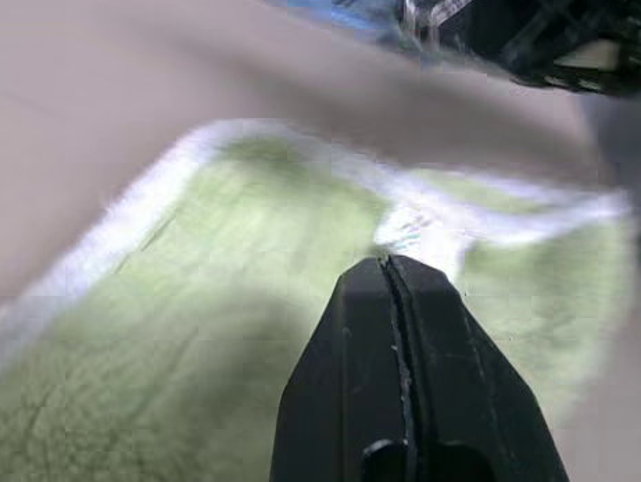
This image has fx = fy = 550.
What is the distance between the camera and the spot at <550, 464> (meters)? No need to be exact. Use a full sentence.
From the lens, the spot at <550, 464> is about 0.06m away.
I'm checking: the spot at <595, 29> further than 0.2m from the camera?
no
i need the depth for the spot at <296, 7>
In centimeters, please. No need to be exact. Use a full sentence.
From where the picture was taken, the spot at <296, 7> is about 37cm away.
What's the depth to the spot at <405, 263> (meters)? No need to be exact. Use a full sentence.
In camera coordinates, the spot at <405, 263> has a depth of 0.09m.
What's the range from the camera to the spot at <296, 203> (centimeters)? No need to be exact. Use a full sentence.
From the viewpoint of this photo, the spot at <296, 203> is 18cm away.
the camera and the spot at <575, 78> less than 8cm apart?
no
